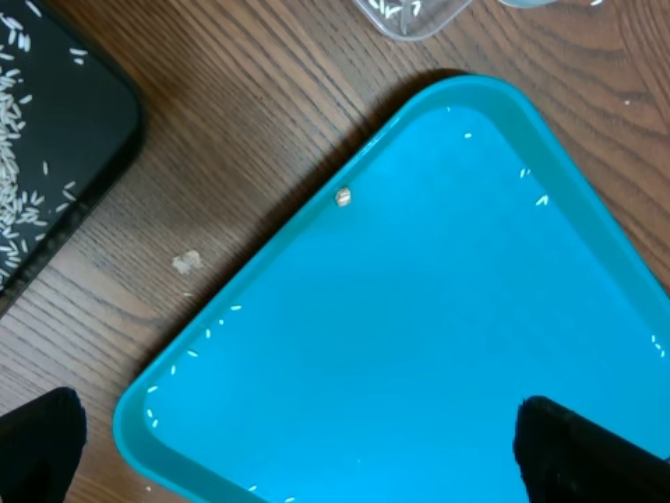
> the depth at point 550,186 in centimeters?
26.9 centimeters
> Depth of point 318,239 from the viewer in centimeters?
25.1 centimeters
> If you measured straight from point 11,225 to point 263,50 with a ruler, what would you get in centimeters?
14.8 centimeters
